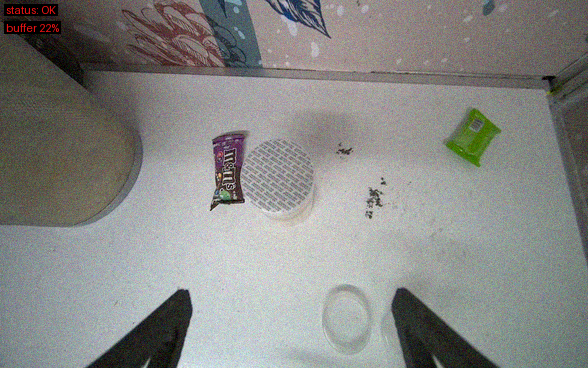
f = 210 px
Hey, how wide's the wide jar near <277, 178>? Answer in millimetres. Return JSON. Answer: {"answer_mm": 84}
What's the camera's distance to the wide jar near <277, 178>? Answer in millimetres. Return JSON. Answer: {"answer_mm": 228}
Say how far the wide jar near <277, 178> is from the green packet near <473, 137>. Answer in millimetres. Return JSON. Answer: {"answer_mm": 330}
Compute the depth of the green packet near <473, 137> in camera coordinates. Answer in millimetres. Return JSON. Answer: {"answer_mm": 330}
